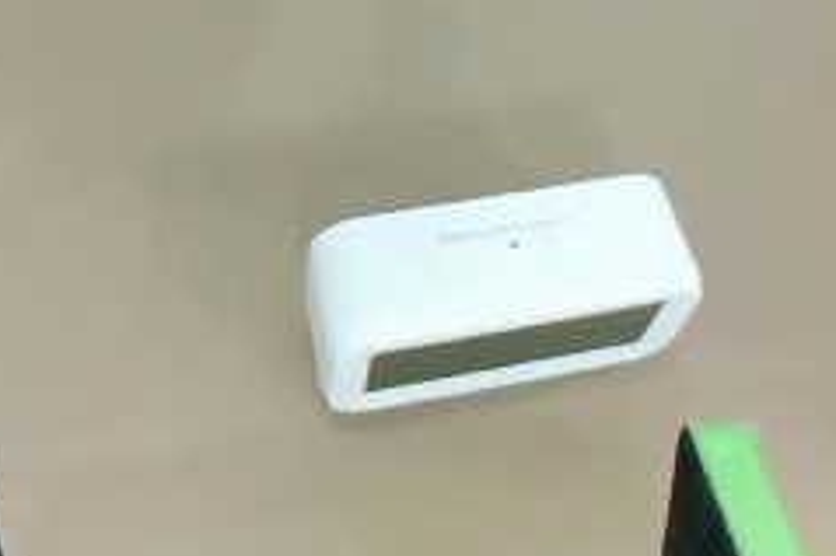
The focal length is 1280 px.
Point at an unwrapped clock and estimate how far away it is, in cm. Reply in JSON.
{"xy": [505, 291], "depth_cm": 42.3}
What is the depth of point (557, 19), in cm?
57.1
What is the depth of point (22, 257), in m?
0.498
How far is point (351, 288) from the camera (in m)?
0.423
